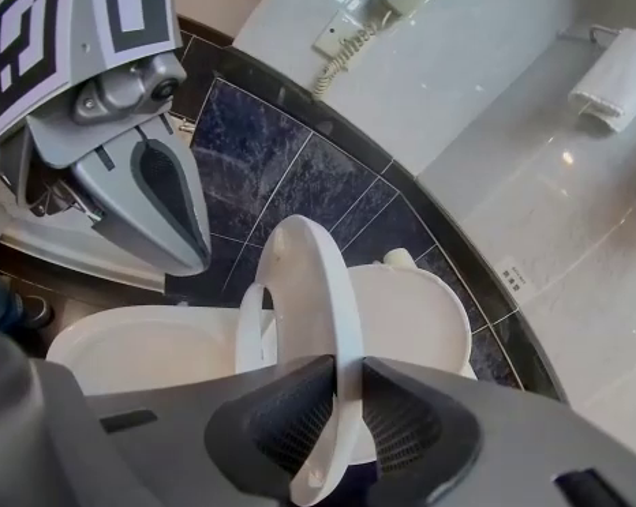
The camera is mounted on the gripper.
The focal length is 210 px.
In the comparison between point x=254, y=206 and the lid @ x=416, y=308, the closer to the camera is the lid @ x=416, y=308.
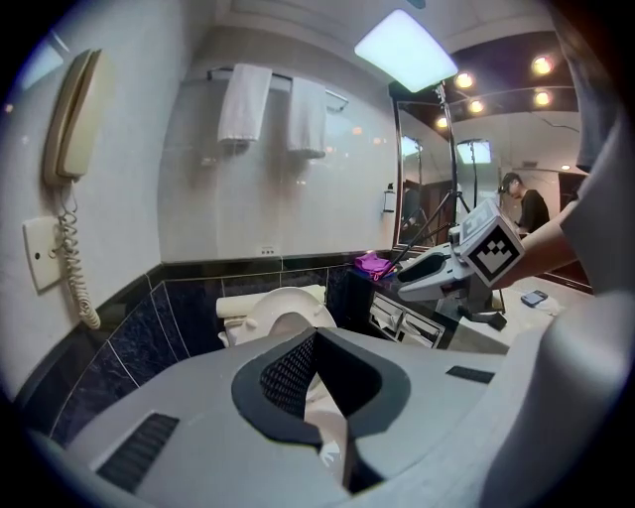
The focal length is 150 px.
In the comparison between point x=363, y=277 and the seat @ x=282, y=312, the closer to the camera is the seat @ x=282, y=312.
